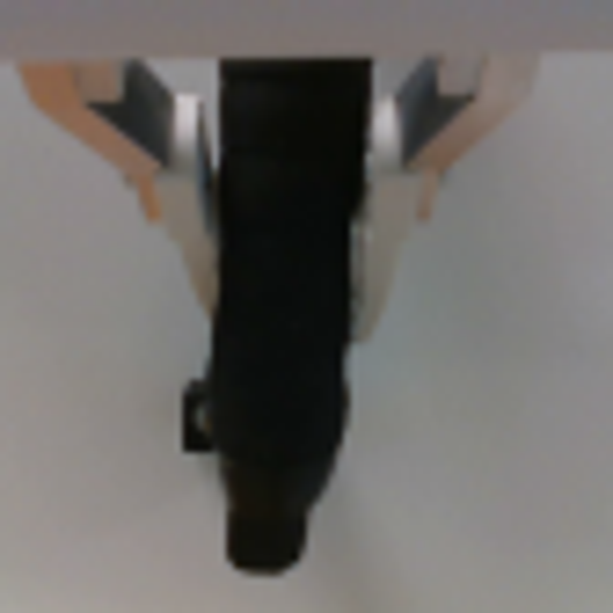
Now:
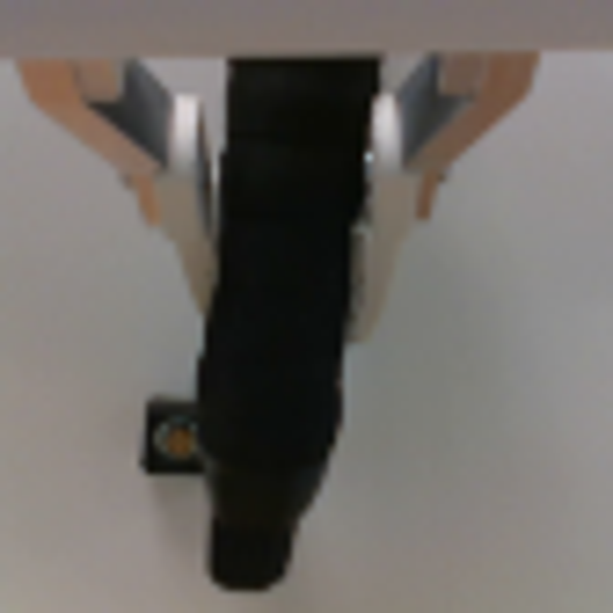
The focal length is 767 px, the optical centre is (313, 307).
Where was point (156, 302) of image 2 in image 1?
out of view
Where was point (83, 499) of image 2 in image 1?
out of view
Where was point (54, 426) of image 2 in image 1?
out of view
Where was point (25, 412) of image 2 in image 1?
out of view
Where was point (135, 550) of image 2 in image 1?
out of view
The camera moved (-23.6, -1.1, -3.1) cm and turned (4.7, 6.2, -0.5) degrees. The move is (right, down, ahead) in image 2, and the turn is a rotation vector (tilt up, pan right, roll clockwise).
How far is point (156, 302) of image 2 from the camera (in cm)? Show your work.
In image 1: out of view, so can't triangulate
Depth by eye ≈ 22.3 cm
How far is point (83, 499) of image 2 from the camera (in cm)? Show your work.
In image 1: out of view, so can't triangulate
Depth by eye ≈ 22.2 cm
